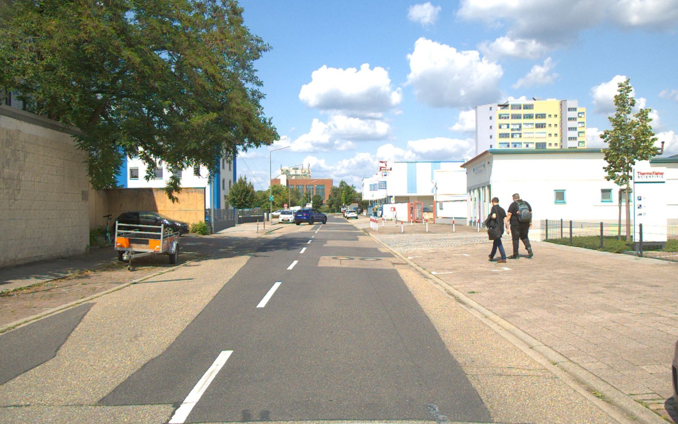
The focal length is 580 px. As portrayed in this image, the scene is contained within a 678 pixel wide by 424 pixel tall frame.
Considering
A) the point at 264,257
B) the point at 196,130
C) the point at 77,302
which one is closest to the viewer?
the point at 77,302

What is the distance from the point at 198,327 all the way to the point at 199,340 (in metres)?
0.90

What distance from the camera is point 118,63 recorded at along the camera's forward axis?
1607 cm

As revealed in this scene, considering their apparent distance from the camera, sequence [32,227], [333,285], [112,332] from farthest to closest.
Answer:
[32,227]
[333,285]
[112,332]

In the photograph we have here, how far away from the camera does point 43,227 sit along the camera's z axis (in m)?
16.9

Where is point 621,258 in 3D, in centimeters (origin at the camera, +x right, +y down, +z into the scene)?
(781, 124, 1591)

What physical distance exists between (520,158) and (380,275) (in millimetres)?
22349

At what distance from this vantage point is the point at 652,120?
66.2 feet

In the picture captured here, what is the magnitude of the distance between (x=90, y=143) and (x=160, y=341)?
41.1 feet

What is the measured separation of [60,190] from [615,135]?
61.3 ft

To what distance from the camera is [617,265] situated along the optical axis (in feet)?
47.1

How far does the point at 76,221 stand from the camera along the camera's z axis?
1890 centimetres

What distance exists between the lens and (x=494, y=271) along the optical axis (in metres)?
14.7

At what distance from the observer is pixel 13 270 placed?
1510 centimetres

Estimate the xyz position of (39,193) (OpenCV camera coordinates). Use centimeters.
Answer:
(-854, -50, 1660)

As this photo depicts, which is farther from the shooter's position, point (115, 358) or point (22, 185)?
point (22, 185)

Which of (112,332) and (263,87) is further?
(263,87)

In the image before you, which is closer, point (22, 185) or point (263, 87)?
point (22, 185)

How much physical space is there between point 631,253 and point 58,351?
15.7m

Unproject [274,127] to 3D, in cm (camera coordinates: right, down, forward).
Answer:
(-282, -356, 2540)

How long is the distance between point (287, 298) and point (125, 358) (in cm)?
411

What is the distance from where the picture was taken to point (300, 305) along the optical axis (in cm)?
951

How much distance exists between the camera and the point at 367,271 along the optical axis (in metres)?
15.6
